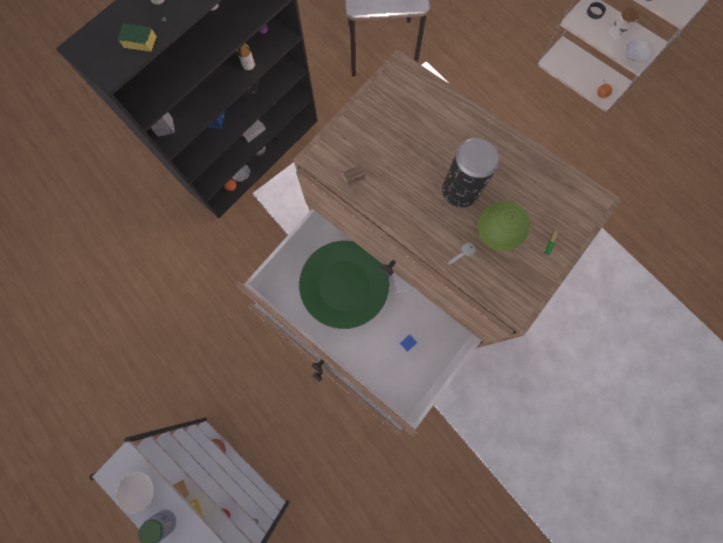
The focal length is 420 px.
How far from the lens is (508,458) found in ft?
4.131

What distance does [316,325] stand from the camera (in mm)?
1017

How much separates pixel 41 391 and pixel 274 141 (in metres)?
1.843

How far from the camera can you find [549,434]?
1275 millimetres

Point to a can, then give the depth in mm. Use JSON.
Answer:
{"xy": [470, 171], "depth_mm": 630}

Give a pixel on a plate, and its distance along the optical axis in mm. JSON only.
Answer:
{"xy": [343, 284], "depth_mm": 1037}

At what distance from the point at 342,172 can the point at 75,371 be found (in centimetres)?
219.7

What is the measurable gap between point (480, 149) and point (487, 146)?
1.1cm

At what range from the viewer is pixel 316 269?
3.411 feet

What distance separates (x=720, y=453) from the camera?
126.2 centimetres

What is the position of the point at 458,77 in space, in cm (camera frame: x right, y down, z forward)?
(60.2, -120.6, 265.1)

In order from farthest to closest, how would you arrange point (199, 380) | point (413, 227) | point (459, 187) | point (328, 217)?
point (199, 380) > point (328, 217) > point (413, 227) > point (459, 187)

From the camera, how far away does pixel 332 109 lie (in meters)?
2.598

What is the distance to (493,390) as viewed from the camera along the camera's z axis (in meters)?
1.306

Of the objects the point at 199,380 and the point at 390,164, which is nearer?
the point at 390,164

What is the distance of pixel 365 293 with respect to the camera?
1032 mm

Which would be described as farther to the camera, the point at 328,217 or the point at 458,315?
the point at 328,217

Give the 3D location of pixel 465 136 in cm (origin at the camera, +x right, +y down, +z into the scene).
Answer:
(19.0, -24.8, 78.1)

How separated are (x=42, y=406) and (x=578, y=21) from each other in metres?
3.522
